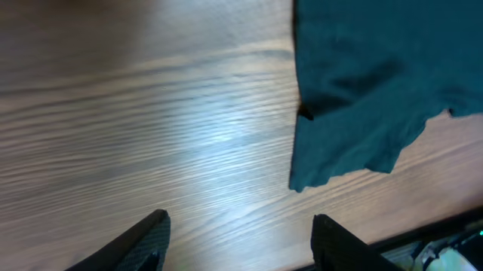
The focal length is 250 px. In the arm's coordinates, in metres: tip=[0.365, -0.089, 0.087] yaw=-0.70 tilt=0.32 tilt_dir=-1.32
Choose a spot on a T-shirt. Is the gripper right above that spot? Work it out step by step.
T-shirt: at (389, 52)
Where the gripper would land: (205, 105)
Offset right in the image ≈ 0.140 m
Offset up in the image ≈ 0.026 m
Image right, in the arm's axes = (cos(yaw), sin(yaw)) = (cos(-0.70), sin(-0.70)) = (0.765, -0.644)
Image up, in the arm's axes = (-sin(yaw), cos(yaw)) = (0.644, 0.765)
Move = offset right · image right + offset up · image up = 0.140 · (0.765, -0.644) + 0.026 · (0.644, 0.765) = (0.124, -0.070) m
Goal = tip + move = (0.365, -0.089) + (0.124, -0.070) = (0.489, -0.159) m
Distance to move = √(0.124² + (-0.070)²) = 0.142 m
Lined up (within 0.02 m)? 0.142 ≥ 0.02, so no
